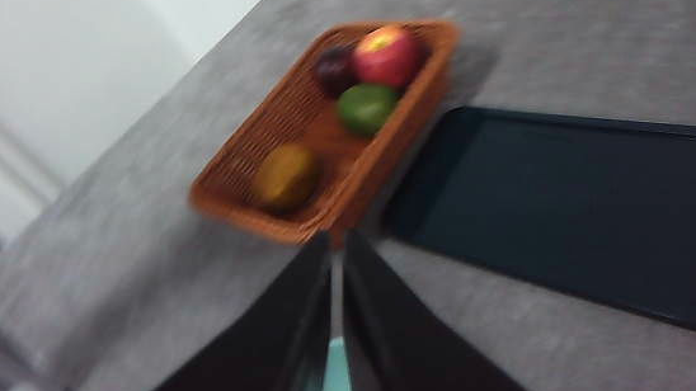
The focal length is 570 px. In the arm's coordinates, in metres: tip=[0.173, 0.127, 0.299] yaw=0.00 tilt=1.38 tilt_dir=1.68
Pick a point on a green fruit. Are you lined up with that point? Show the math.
Green fruit: at (367, 103)
Spot straight below the gripper: below the image
Gap right in the image ≈ -0.069 m
Gap up in the image ≈ 0.383 m
Image right, in the arm's axes = (cos(yaw), sin(yaw)) = (cos(0.00), sin(0.00)) = (1.000, 0.000)
Image up, in the arm's axes = (-sin(yaw), cos(yaw)) = (0.000, 1.000)
Move = gap right × image right + gap up × image up = -0.069 × (1.000, 0.000) + 0.383 × (0.000, 1.000) = (-0.069, 0.383) m
Goal = tip + move = (0.173, 0.127) + (-0.069, 0.383) = (0.104, 0.510) m
Length of the move = √((-0.069)² + 0.383²) = 0.389 m
Lined up (within 0.02 m)? 0.389 ≥ 0.02, so no
